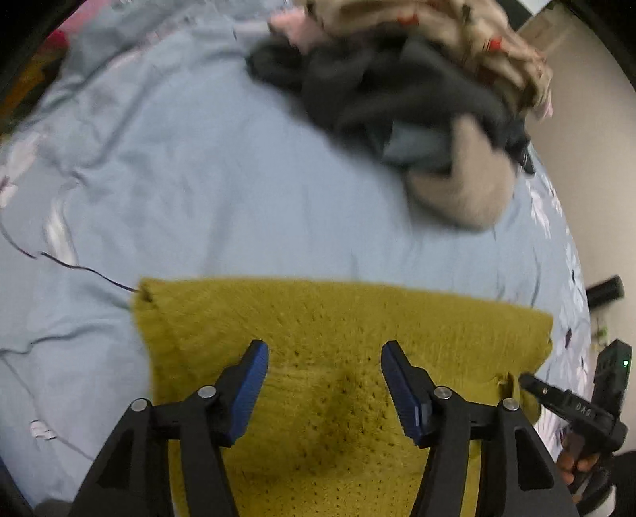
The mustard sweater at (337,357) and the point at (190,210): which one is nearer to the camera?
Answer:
Should be the mustard sweater at (337,357).
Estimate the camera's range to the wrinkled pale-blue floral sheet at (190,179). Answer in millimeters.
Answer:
The camera is 180 millimeters from the wrinkled pale-blue floral sheet at (190,179).
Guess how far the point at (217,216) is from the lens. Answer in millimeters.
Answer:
180 millimeters.
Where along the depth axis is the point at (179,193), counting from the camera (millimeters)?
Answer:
Estimated at 175 millimeters.
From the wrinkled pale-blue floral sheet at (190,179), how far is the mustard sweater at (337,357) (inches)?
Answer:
It's about 7.4 inches.
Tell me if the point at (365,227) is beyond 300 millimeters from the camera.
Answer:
no
